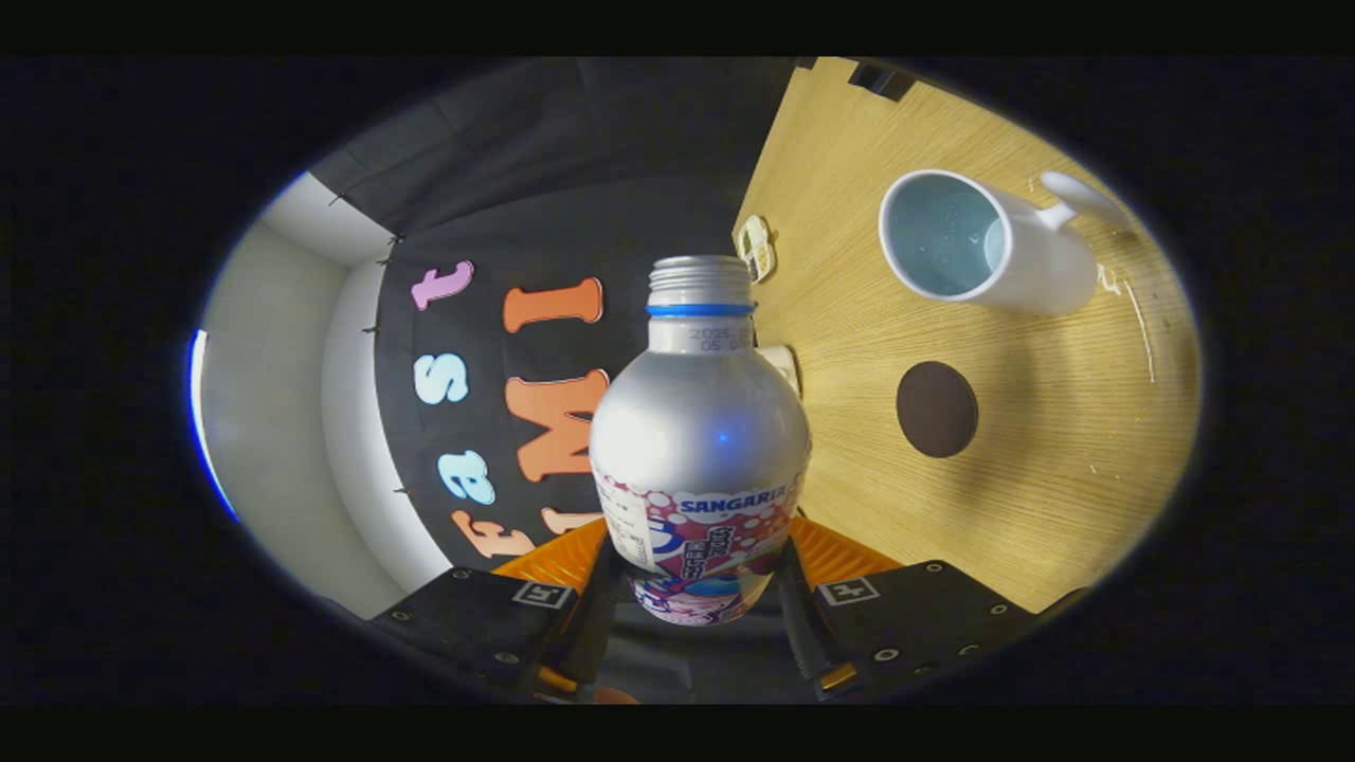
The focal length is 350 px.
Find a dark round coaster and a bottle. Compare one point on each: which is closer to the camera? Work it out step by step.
Dark round coaster: at (934, 400), depth ≈ 17.6 cm
Bottle: at (699, 440), depth ≈ 7.4 cm
Compare the depths: 7.4 < 17.6
Answer: bottle
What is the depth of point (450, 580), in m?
0.066
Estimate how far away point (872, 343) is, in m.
0.246
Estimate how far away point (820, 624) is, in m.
0.061
